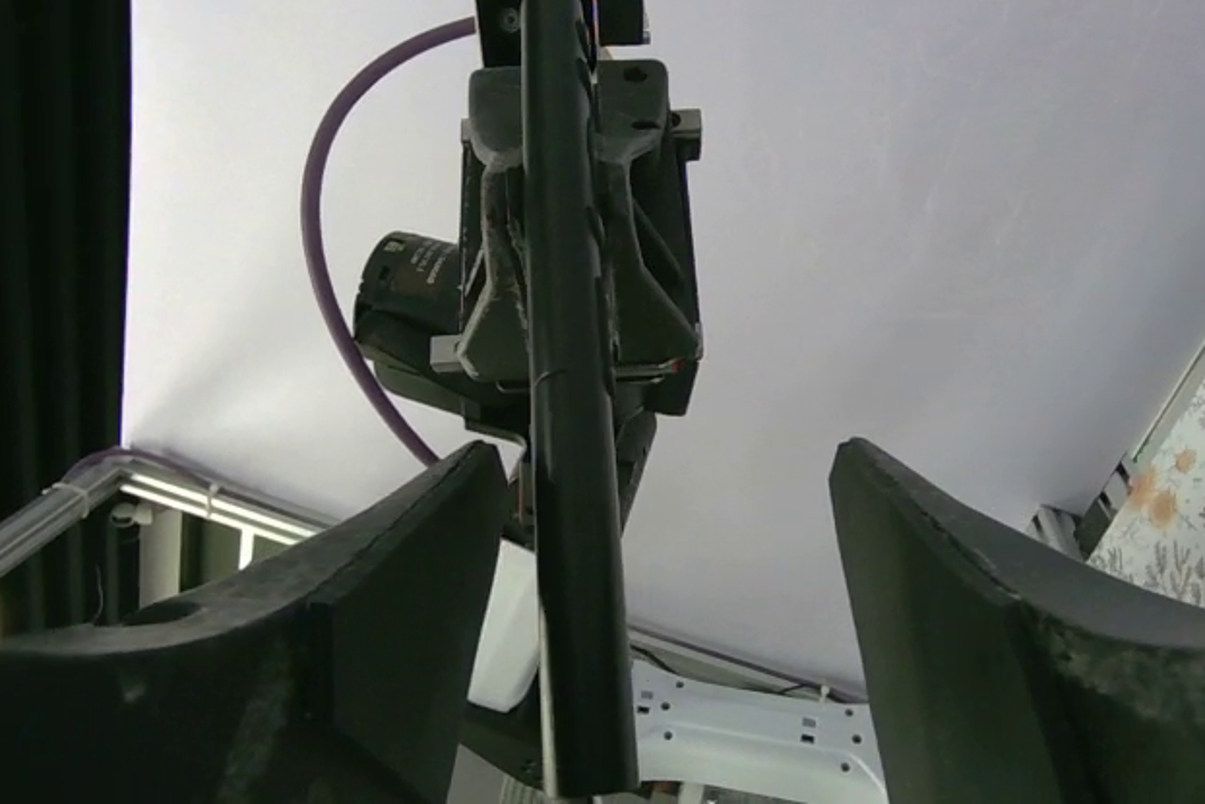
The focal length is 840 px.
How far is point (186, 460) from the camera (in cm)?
91.6
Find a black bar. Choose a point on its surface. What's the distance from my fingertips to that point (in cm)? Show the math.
Where the fingertips would meet: pixel (667, 451), depth ≈ 14.9 cm
Black bar: pixel (582, 638), depth ≈ 12.3 cm
Ahead = object depth - fingertip depth = 12.3 - 14.9 = -2.6 cm
Right of the fingertips ≈ -1.2 cm
Down from the fingertips ≈ 2.4 cm
Total distance = √(ahead² + right² + down²) = √((-2.6)² + (-1.2)² + 2.4²) = 3.7 cm
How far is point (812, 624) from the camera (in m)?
0.88
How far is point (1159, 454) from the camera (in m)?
0.62
